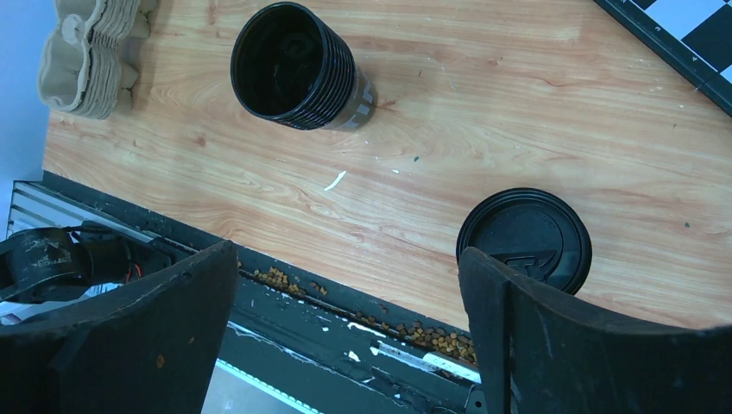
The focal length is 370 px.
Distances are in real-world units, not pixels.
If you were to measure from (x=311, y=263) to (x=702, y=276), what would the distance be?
0.362m

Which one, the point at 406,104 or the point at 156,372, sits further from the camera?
the point at 406,104

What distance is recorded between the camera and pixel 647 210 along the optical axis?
0.310 metres

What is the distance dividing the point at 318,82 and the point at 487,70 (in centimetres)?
18.2

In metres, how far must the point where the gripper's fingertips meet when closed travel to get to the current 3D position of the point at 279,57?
0.227

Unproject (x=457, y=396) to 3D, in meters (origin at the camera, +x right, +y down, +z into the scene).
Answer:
(0.096, 0.194, 0.372)

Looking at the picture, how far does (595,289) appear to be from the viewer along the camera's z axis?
32.5 cm

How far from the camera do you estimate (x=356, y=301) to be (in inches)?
17.05

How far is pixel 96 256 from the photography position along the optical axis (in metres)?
0.484

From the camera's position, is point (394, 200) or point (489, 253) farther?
point (394, 200)

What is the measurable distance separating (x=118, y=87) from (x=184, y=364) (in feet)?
1.726

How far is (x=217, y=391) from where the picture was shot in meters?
0.483

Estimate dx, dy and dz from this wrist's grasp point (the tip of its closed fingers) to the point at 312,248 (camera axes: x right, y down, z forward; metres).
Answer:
(-0.052, 0.033, 0.283)

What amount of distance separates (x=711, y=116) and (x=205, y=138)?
527mm

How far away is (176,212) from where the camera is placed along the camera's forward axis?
0.515 meters

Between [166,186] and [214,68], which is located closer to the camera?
[214,68]

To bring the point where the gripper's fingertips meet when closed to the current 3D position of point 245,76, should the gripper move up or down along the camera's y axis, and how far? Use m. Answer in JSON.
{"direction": "up", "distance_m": 0.122}

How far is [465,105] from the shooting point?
0.366m

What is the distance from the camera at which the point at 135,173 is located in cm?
54.5

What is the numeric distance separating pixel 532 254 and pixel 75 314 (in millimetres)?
271

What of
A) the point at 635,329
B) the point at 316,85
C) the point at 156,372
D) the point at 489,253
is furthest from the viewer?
the point at 489,253

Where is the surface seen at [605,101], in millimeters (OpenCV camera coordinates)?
(212, -90, 320)

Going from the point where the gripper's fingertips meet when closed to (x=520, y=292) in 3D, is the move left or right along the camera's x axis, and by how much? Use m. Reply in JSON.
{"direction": "right", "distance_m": 0.045}

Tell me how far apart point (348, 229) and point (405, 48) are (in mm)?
203

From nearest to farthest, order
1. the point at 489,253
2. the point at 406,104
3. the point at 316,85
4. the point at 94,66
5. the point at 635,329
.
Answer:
the point at 635,329 → the point at 316,85 → the point at 489,253 → the point at 406,104 → the point at 94,66

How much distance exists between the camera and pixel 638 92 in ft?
1.022

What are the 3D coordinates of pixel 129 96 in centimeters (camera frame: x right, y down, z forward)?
(-34.1, -16.0, 53.9)
